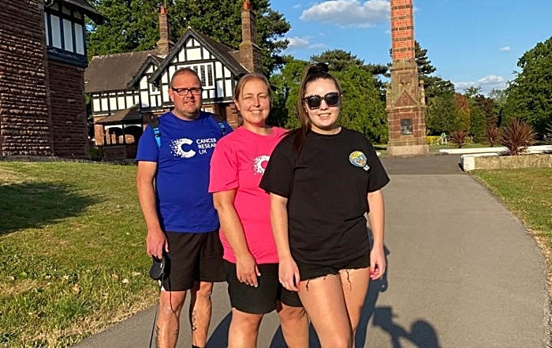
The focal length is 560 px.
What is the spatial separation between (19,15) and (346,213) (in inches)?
839

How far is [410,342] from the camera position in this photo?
4.38 meters

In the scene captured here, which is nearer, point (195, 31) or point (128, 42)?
point (195, 31)

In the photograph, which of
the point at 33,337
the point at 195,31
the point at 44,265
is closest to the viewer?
the point at 33,337

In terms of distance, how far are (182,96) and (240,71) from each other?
31.3m

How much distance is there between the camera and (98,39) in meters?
62.0

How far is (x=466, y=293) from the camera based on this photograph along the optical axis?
18.2 feet

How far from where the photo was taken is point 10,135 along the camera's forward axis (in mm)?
20125

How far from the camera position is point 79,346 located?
4395 mm

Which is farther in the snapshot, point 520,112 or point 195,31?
point 520,112

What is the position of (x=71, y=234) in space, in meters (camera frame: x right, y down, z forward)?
(-3.19, 0.95, 8.72)

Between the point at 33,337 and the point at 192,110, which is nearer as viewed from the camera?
the point at 192,110

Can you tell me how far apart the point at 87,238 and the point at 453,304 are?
5666 millimetres

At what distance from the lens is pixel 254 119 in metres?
3.16

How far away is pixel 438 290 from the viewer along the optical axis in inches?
225

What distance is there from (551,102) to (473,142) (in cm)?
825

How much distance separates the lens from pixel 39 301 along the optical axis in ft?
18.3

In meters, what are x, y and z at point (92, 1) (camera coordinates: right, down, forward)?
(-22.21, -20.83, 67.75)

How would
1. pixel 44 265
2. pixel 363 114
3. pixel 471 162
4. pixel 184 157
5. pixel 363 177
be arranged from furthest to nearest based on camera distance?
pixel 363 114 → pixel 471 162 → pixel 44 265 → pixel 184 157 → pixel 363 177

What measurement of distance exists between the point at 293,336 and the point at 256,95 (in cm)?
142

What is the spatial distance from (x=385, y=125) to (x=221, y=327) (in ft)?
172

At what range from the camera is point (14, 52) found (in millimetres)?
20438

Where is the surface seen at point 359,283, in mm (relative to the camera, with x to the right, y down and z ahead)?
(437, 575, 2936)
